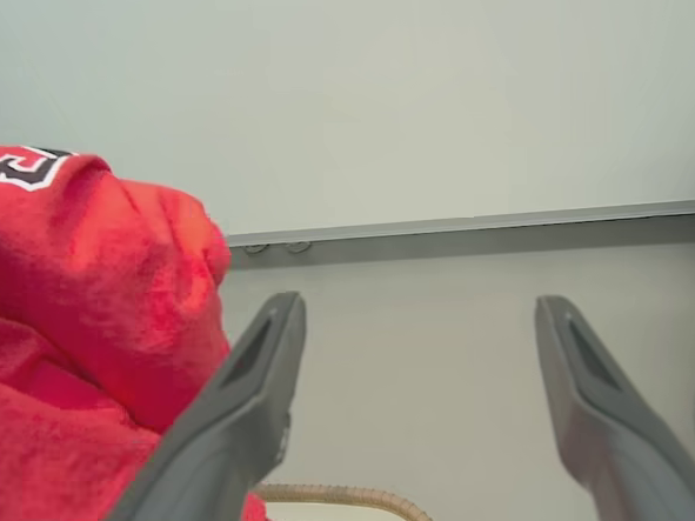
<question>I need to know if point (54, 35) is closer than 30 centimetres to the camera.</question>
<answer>nope</answer>
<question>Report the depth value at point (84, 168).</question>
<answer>21.4 centimetres</answer>
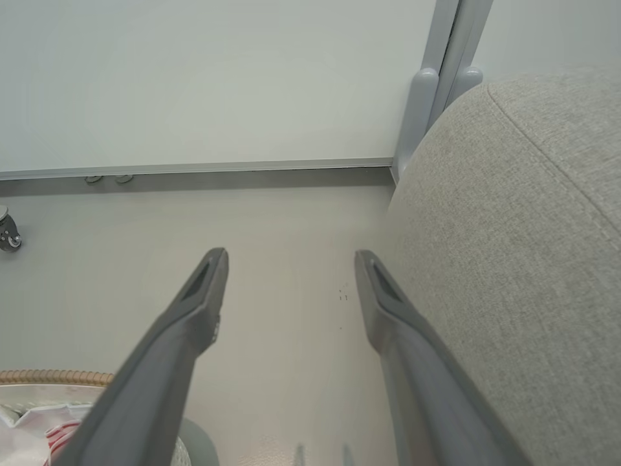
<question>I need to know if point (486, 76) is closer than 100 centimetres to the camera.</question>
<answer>yep</answer>
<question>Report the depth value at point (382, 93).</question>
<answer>52.0 centimetres</answer>
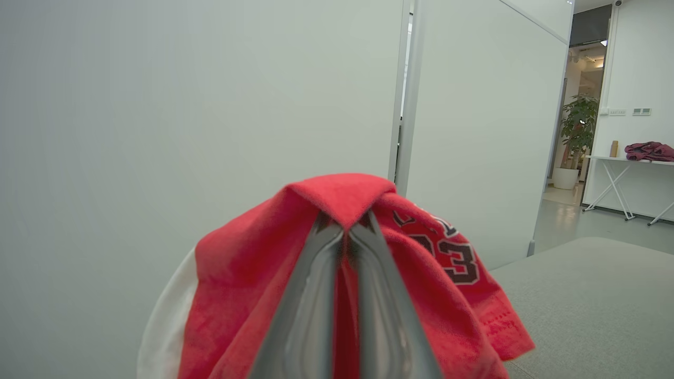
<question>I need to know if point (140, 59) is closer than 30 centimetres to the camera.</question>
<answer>nope</answer>
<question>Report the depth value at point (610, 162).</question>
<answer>311.8 centimetres</answer>
